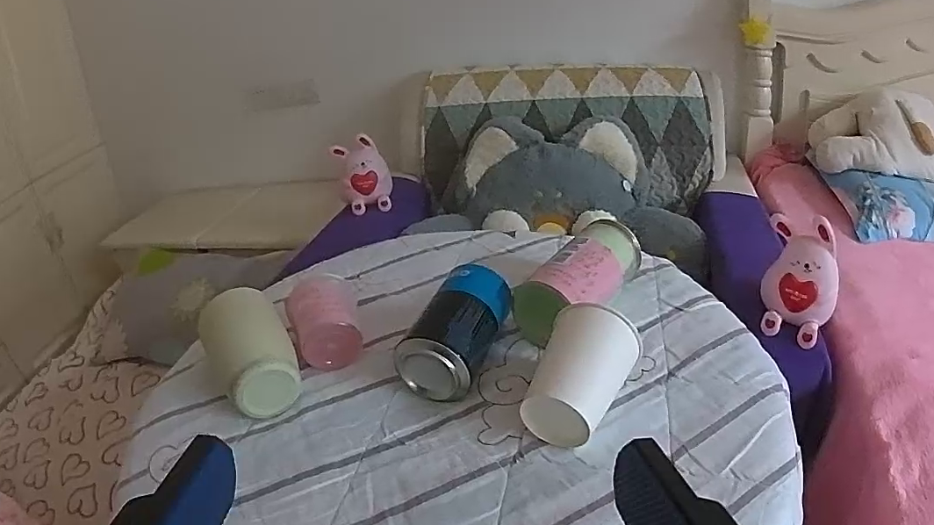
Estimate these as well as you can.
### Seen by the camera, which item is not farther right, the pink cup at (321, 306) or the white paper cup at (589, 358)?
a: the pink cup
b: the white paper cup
a

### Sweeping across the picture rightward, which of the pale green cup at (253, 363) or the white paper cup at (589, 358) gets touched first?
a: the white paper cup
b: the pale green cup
b

